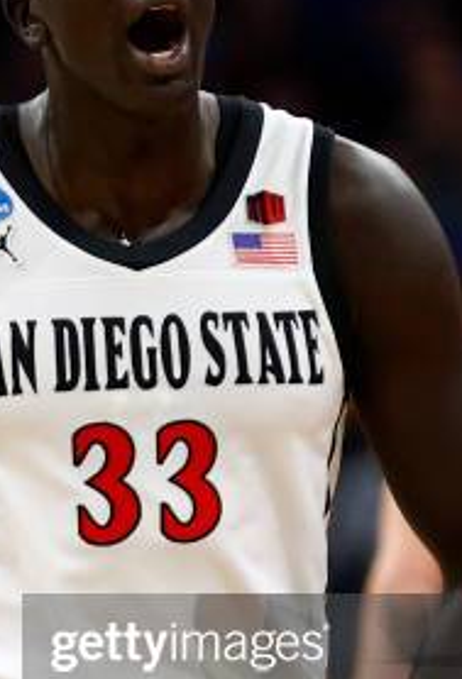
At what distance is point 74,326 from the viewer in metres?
7.55

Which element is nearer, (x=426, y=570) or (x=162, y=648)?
(x=162, y=648)

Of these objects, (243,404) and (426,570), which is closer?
(243,404)

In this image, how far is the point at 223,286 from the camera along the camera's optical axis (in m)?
7.66

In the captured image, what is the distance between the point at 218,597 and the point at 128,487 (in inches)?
7.7

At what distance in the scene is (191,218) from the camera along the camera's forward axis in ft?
25.7

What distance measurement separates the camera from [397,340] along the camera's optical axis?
7.70 metres

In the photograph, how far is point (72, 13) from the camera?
25.2 ft

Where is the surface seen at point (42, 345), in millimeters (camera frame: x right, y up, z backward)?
(-239, -8, -7509)

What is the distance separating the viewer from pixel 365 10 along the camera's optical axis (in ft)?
70.8

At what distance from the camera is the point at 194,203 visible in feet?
25.9

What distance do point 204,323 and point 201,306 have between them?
35 mm

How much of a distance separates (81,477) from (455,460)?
579mm

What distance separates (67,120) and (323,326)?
0.51 metres

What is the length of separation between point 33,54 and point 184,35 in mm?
14563

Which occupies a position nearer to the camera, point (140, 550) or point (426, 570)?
point (140, 550)

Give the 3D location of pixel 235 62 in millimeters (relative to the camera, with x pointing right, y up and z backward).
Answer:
(17, 989, -21097)

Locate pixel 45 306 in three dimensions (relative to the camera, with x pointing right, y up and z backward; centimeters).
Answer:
(-24, 4, -756)

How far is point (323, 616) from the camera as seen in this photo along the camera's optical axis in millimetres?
7734

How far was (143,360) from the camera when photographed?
753cm

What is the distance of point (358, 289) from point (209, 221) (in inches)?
8.8
